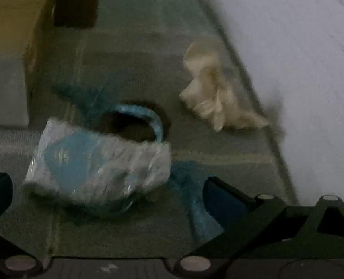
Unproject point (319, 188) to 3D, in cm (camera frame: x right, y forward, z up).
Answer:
(10.4, 18.7, -3.6)

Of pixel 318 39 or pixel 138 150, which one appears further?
pixel 318 39

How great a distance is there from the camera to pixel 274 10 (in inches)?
9.69

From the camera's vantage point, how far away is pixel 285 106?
0.234 meters

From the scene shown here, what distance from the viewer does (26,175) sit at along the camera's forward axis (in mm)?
143

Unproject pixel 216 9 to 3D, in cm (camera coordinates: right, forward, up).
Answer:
(6.7, 37.5, 17.4)

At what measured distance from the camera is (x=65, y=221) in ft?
0.473

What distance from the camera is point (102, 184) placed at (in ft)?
0.453

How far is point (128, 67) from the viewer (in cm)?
23.7

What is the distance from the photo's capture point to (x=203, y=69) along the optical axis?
19.4cm

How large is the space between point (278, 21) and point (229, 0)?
0.120 m

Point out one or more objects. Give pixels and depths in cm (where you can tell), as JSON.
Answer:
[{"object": "cream plush", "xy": [215, 87], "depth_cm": 20.3}, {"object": "handle", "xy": [157, 125]}]

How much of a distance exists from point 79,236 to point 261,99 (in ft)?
0.665

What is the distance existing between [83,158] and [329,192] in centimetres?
15.7

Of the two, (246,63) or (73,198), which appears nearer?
(73,198)

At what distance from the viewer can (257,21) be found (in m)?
0.277

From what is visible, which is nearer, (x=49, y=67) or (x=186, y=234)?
(x=186, y=234)

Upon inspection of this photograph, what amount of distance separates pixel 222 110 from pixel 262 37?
119 mm
